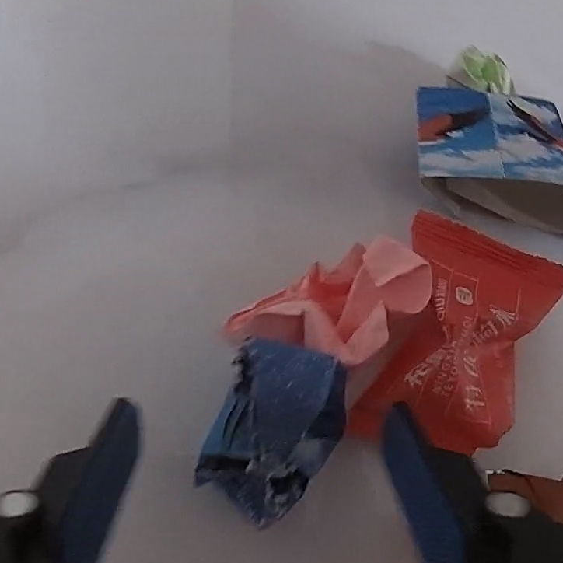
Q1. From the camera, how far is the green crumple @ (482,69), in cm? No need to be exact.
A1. 18

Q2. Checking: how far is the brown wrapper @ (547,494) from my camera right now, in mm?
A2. 123

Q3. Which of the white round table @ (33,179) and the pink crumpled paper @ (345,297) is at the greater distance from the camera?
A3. white round table

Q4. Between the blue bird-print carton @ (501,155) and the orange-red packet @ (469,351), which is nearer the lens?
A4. orange-red packet

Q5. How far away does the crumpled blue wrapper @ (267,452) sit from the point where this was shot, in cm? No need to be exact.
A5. 11

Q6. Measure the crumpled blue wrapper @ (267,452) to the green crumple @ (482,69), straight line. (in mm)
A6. 179

